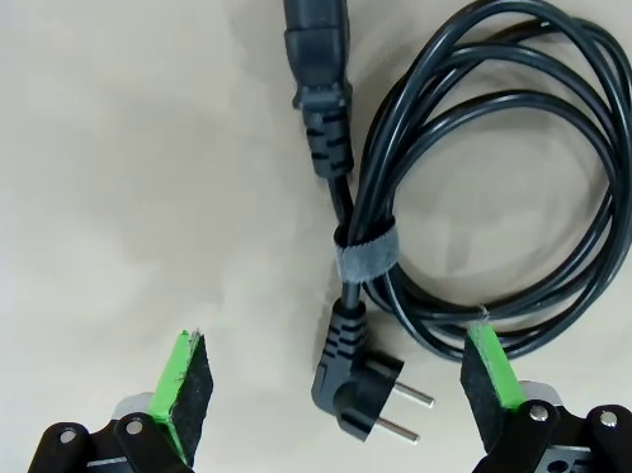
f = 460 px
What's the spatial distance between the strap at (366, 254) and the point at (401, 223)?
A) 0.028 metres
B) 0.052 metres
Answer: A) 0.028 metres
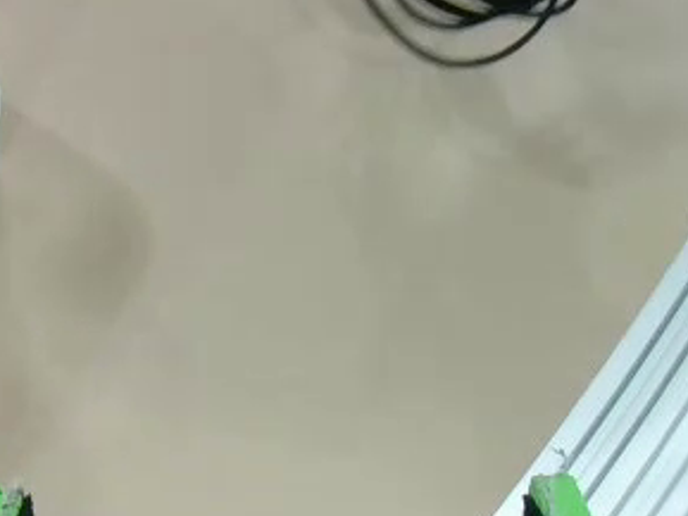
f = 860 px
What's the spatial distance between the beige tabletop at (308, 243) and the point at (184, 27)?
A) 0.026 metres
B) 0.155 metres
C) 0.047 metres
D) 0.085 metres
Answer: B) 0.155 metres
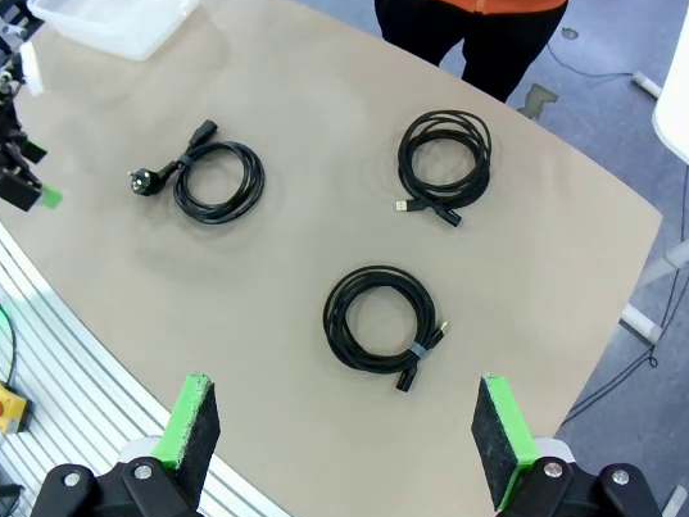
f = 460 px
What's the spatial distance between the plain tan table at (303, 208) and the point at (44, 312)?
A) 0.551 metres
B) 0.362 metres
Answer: A) 0.551 metres
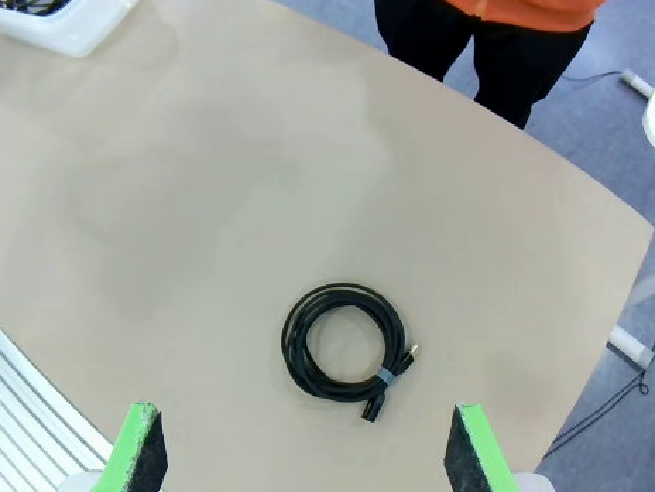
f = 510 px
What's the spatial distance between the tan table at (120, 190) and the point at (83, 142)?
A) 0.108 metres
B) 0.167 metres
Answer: A) 0.108 metres
